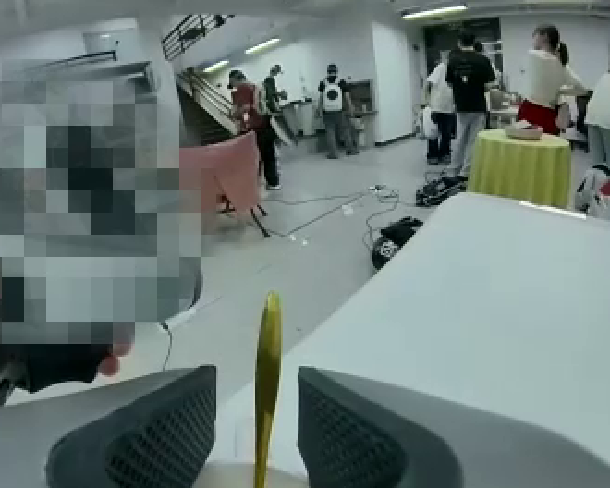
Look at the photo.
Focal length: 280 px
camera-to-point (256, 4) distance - 3.61 m
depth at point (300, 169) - 4.31 m
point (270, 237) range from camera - 2.39 m
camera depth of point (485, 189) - 1.68 m
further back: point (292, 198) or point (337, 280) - Point (292, 198)
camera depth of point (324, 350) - 0.29 m
